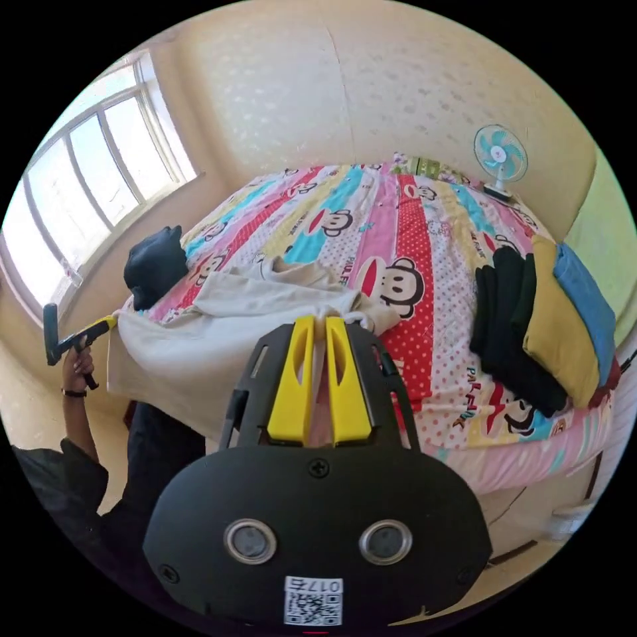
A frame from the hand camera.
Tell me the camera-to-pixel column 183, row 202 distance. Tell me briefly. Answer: Close to 117.7 cm.
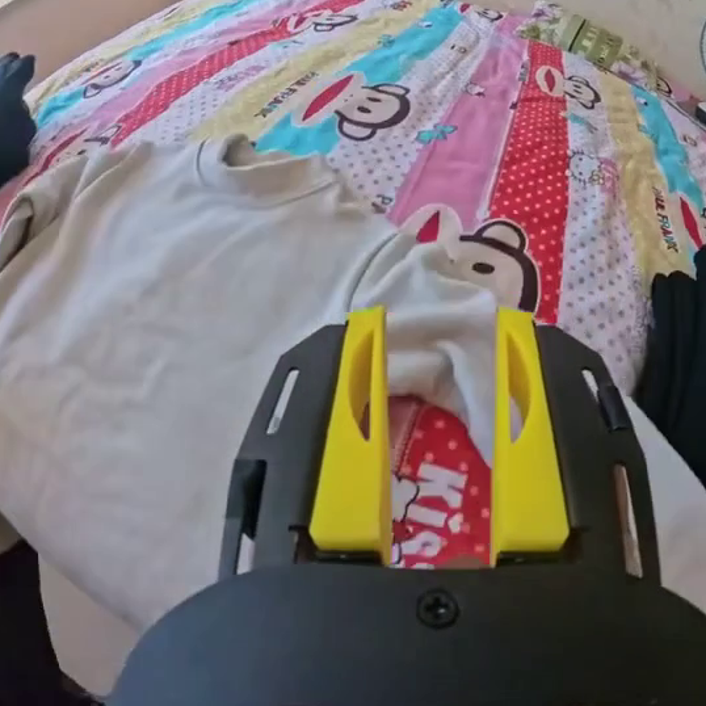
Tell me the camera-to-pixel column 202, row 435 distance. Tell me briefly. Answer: Close to 29.2 cm.
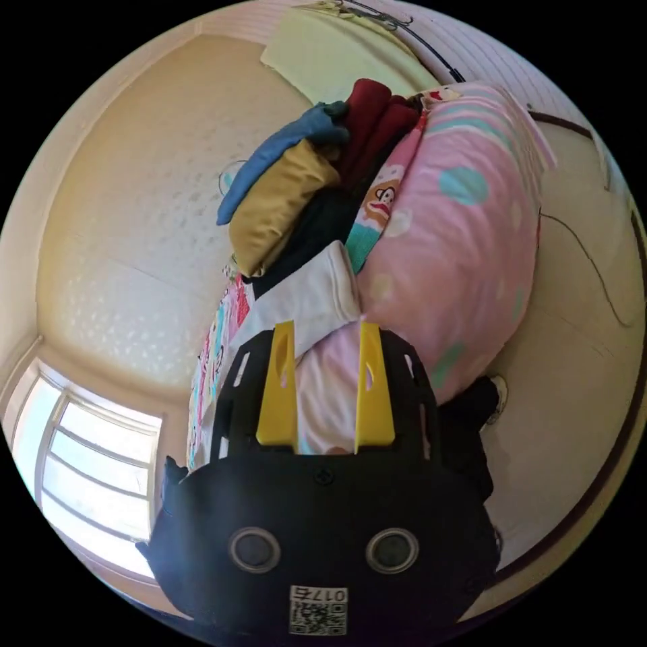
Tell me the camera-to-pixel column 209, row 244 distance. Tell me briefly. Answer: Close to 134.8 cm.
